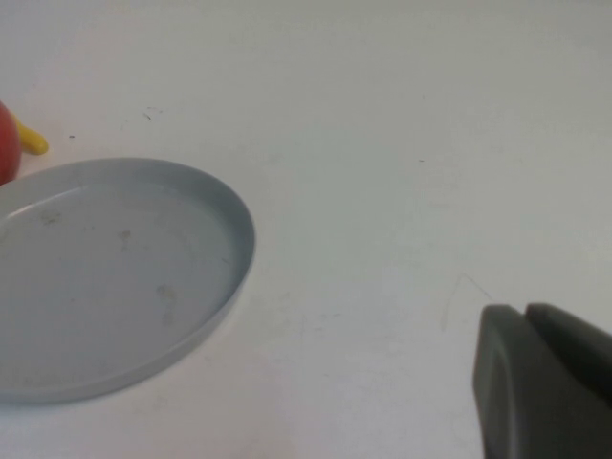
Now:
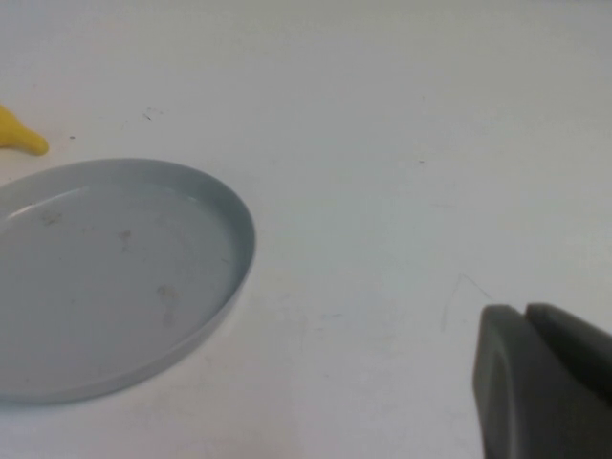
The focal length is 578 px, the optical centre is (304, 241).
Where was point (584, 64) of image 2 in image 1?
[585, 63]
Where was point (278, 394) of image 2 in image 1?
[278, 394]
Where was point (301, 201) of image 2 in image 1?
[301, 200]
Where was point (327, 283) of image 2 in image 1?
[327, 283]
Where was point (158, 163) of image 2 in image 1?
[157, 162]
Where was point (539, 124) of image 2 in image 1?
[540, 123]
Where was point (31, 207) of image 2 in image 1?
[30, 206]
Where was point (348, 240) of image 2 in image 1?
[348, 239]
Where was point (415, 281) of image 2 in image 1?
[415, 281]
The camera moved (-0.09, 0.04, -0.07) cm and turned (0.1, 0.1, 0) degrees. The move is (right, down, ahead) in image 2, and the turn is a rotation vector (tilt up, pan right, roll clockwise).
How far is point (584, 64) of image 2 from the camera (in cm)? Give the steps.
In image 1: (585, 63)
Lens distortion: small
Corrected for the turn = (585, 63) rotated by (-0.1, -0.1, 0) degrees = (584, 64)
Shift in x = 584 - 584 = 0 px, too small to triangulate
Estimated depth ~ 56.8 cm
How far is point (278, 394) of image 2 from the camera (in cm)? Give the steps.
In image 1: (278, 394)
Lens distortion: small
Corrected for the turn = (278, 394) rotated by (-0.1, -0.1, 0) degrees = (277, 395)
Shift in x = 277 - 278 = -1 px, too small to triangulate
Estimated depth ~ 27.7 cm
